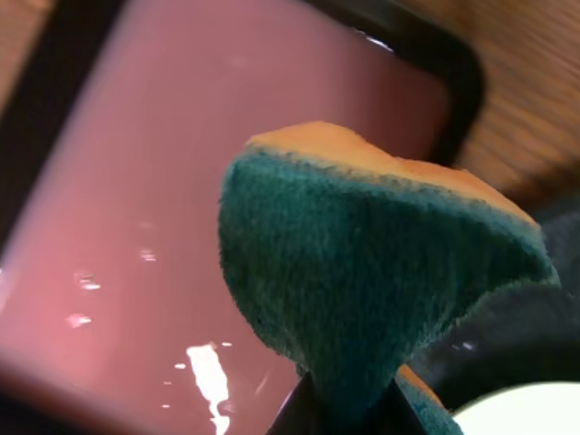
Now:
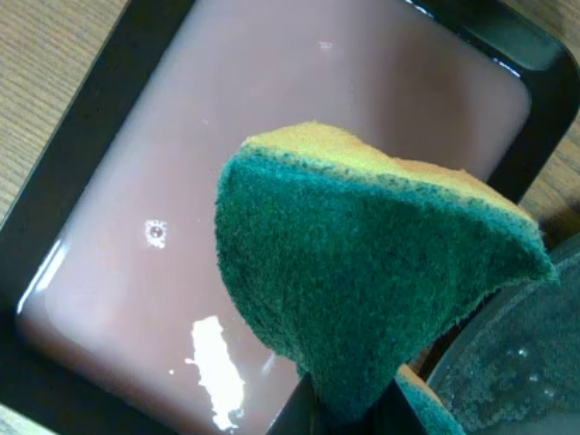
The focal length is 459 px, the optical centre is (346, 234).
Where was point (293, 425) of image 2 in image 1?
on the gripper
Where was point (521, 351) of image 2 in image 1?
[468, 345]
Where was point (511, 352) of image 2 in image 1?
[457, 347]
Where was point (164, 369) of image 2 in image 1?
[112, 392]
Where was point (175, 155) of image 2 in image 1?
[106, 179]
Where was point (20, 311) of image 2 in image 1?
out of view
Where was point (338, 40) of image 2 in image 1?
[256, 54]
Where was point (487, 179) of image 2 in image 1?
hidden
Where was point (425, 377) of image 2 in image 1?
hidden
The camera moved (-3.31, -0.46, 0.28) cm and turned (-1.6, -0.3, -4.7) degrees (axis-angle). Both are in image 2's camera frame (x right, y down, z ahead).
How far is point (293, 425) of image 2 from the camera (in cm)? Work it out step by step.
Match in image 1: it moves with the camera, so can't triangulate
Depth ≈ 6.9 cm
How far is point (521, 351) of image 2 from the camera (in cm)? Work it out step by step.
Match in image 1: (468, 345)
Lens distortion: small
Corrected for the turn = (468, 345) rotated by (1.6, 0.3, 4.7) degrees = (461, 341)
Disparity in x = 461 − 521 = -60 px
Pixels from centre = 461 − 346 = 115 px
Depth = (focal length × move right − pixels from centre × move ahead) ÷ disparity = (459 × (-3.31) − 115 × 0.28) ÷ (-60) = (-1519.29 − 32.2) ÷ (-60) = -1551.49 ÷ (-60) = 25.9 cm
